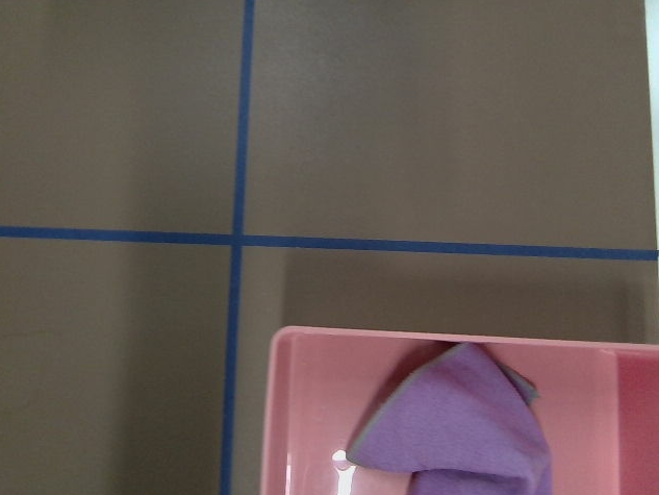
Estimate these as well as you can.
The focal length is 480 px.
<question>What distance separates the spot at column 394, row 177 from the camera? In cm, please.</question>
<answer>46.3</answer>
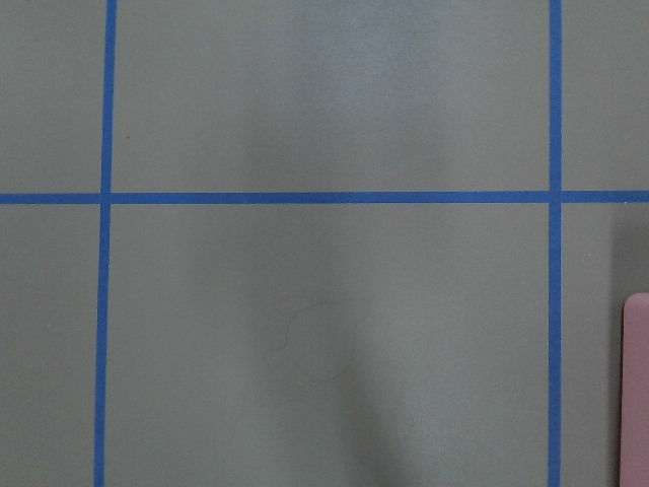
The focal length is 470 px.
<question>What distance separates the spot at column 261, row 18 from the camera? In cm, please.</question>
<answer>42.5</answer>
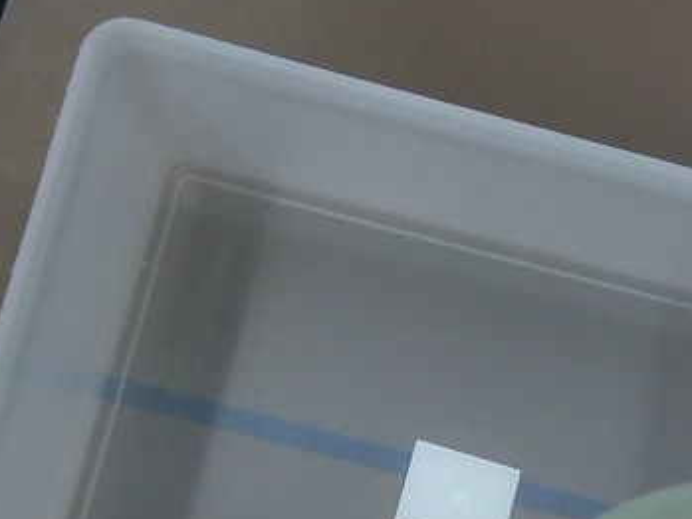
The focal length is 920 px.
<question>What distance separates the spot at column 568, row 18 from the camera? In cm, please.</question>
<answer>41.9</answer>
